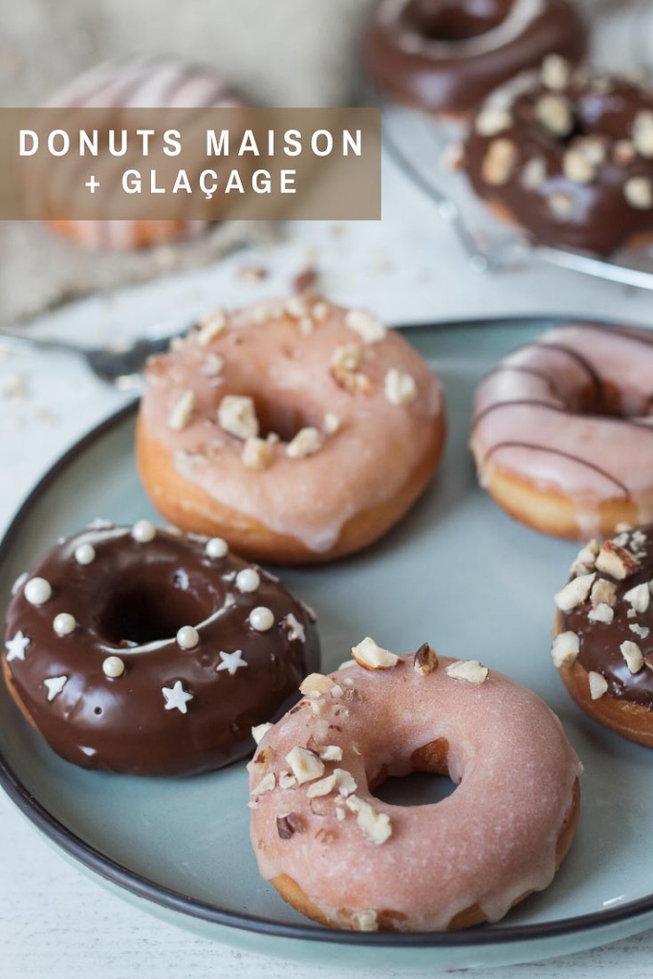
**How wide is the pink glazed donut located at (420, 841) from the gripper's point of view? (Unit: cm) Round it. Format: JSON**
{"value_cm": 8}

